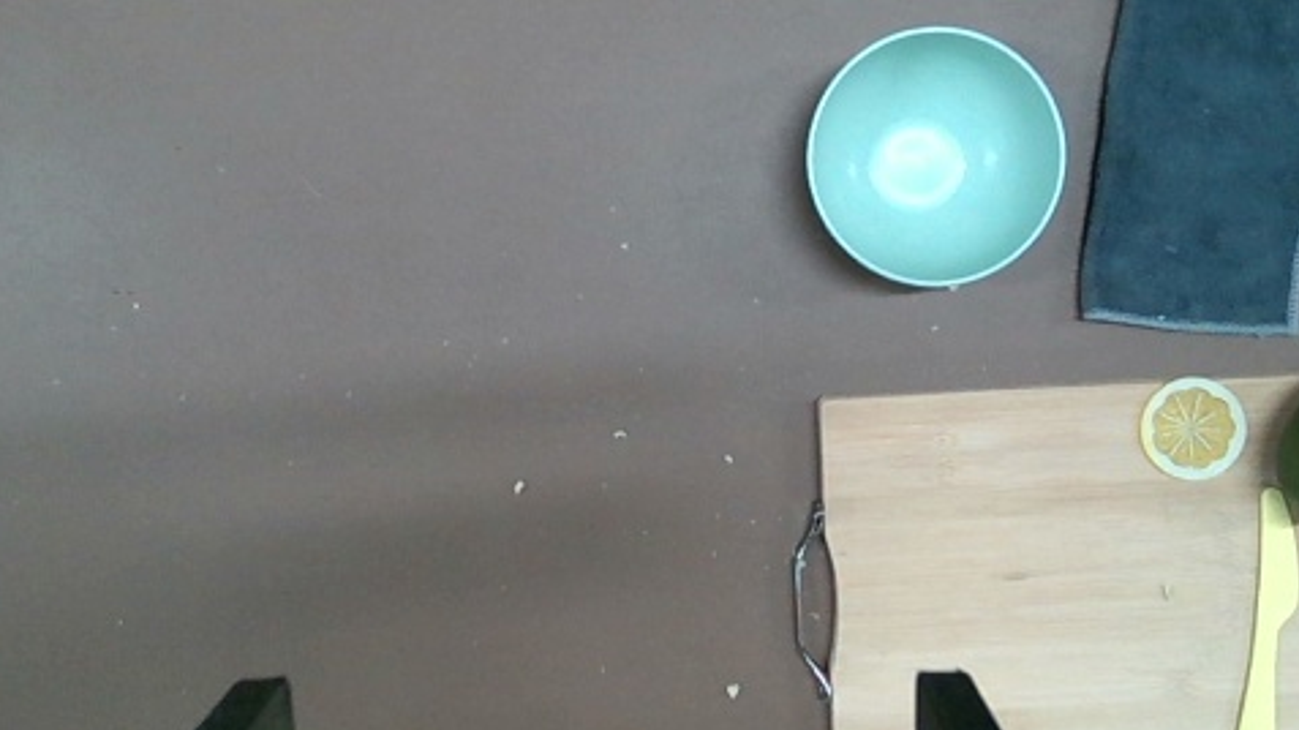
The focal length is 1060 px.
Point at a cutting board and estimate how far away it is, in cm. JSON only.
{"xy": [1082, 578], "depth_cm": 59.4}
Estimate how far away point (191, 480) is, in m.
0.613
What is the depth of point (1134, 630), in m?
0.595
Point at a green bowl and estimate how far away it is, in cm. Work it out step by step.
Pixel: (938, 156)
Opposite edges: (935, 28), (935, 287)
Apparent size = 287 − 28 = 259 px
Physical size ≈ 13.5 cm
Distance = focal length × physical size ÷ apparent size = 1060 × 13.5 ÷ 259 = 55.3 cm
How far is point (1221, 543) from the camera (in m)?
0.591
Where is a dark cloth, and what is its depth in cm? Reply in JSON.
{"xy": [1224, 113], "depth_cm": 58.3}
